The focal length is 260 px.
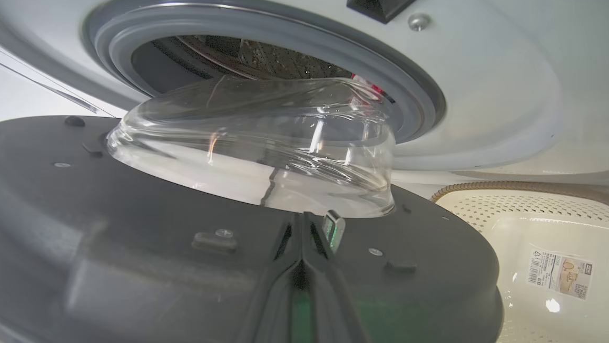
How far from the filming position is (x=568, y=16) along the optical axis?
108 millimetres

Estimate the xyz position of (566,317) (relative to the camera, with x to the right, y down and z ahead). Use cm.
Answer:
(41.4, 22.8, 38.1)

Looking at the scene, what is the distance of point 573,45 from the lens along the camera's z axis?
0.408 feet

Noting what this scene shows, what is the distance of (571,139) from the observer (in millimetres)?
210

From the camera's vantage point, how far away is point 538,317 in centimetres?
39.2

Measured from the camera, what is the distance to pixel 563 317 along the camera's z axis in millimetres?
383

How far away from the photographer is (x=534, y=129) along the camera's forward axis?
0.210 meters

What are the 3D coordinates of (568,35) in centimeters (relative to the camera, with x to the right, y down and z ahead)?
(11.6, -6.0, 11.8)

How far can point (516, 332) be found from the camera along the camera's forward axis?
36.7 centimetres

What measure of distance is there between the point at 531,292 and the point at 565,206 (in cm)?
16.0

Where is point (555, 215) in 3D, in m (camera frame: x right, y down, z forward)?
(0.371, 0.064, 0.380)

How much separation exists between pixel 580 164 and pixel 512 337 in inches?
10.84

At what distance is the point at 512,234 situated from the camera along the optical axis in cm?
41.2

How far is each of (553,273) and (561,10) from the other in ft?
1.610

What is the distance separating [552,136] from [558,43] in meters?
0.125

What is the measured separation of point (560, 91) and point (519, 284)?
1.292 ft

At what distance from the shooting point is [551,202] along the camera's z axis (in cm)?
35.8
